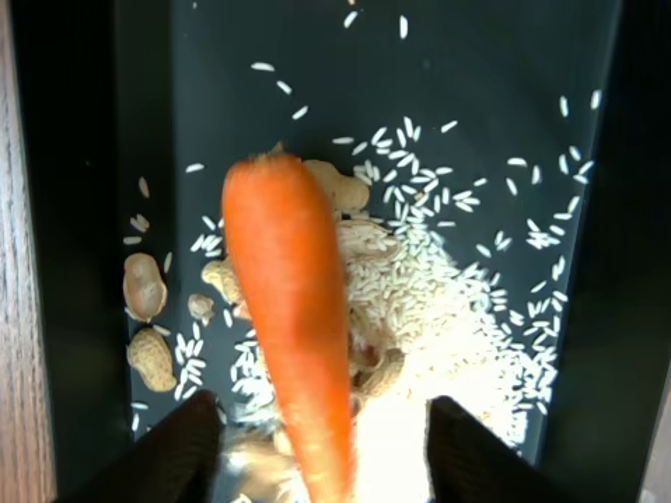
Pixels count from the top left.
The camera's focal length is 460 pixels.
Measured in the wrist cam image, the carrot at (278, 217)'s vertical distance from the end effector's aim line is 2.6 cm up.
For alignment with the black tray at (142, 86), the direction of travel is left.
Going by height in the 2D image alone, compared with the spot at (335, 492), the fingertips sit higher.
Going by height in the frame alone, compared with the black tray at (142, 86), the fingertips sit lower.
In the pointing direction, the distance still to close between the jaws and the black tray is 8.1 cm.
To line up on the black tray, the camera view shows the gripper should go up.
